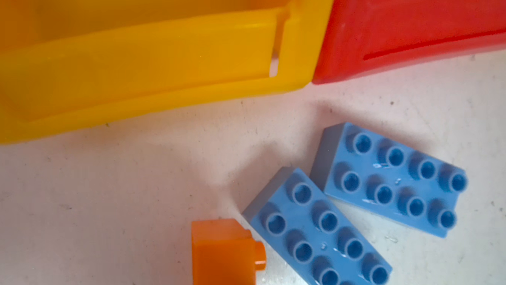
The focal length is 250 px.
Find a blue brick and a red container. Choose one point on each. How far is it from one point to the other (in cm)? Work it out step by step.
Blue brick: pixel (369, 171), depth: about 11.3 cm
Red container: pixel (425, 4), depth: about 8.7 cm
Offset across the image: about 5.4 cm
Depth offset = 11.3 - 8.7 = 2.6 cm
Distance = sqrt(offset across the image^2 + depth offset^2) = sqrt(5.4^2 + 2.6^2) = 6.0 cm
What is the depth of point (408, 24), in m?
0.091
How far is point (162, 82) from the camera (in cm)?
8.9
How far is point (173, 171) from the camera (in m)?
0.123
